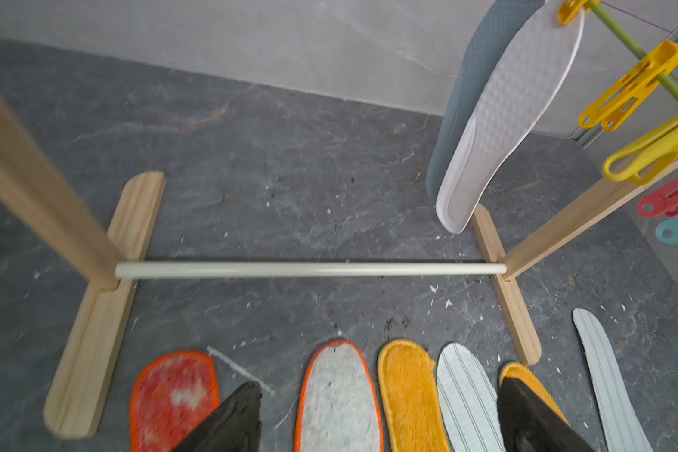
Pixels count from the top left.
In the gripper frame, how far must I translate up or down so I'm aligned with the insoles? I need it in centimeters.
Down 15.7 cm
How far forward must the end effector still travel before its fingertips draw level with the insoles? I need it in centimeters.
9.5 cm
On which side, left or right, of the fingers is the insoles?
Left
